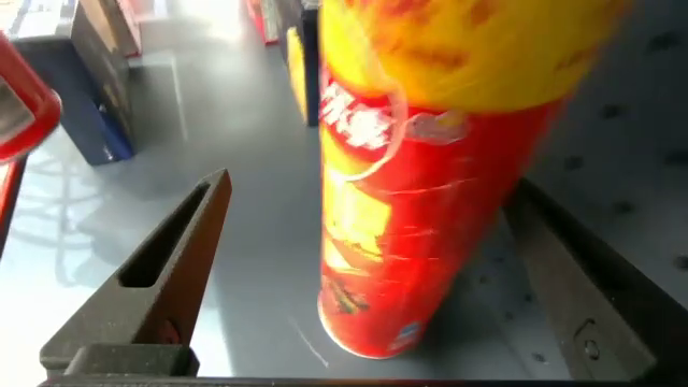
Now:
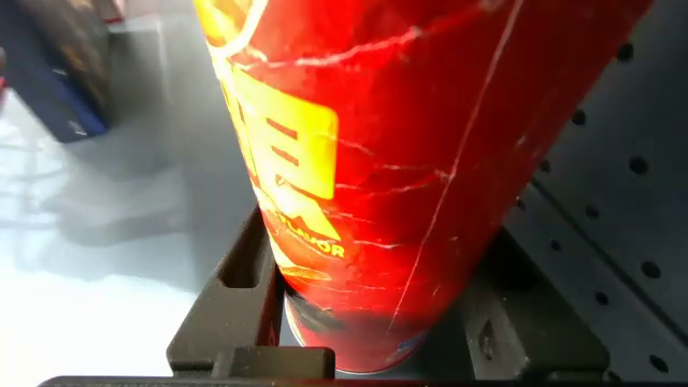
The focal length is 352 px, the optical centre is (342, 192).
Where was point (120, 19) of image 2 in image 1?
[138, 54]
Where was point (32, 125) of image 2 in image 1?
[64, 151]
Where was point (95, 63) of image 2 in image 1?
[122, 98]
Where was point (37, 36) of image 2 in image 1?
[86, 80]
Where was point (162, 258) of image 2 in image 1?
hidden
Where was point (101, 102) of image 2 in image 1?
[128, 132]
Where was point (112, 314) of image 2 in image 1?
hidden
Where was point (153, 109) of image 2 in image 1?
[172, 137]
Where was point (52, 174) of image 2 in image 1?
[86, 198]
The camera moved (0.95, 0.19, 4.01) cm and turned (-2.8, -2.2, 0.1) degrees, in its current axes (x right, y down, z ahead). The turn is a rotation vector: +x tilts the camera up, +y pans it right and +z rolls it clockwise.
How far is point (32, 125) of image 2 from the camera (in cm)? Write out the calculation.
In image 1: (64, 151)
Lens distortion: small
With the camera's turn undone = (64, 151) rotated by (2.8, 2.2, -0.1) degrees = (83, 135)
Disparity in x = 83 - 32 = 51 px
Pixels from centre = 83 - 342 = -259 px
Depth = (focal length · move right - pixels from centre · move ahead) / disparity = (352 · 0.95 - (-259) · 4.01) / 51 = (334.4 - (-1038.59)) / 51 = 1372.99 / 51 = 26.9 cm
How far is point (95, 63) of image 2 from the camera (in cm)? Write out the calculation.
In image 1: (122, 98)
Lens distortion: small
With the camera's turn undone = (122, 98) rotated by (2.8, 2.2, -0.1) degrees = (137, 82)
Disparity in x = 137 - 95 = 42 px
Pixels from centre = 137 - 342 = -205 px
Depth = (focal length · move right - pixels from centre · move ahead) / disparity = (352 · 0.95 - (-205) · 4.01) / 42 = (334.4 - (-822.05)) / 42 = 1156.45 / 42 = 27.5 cm
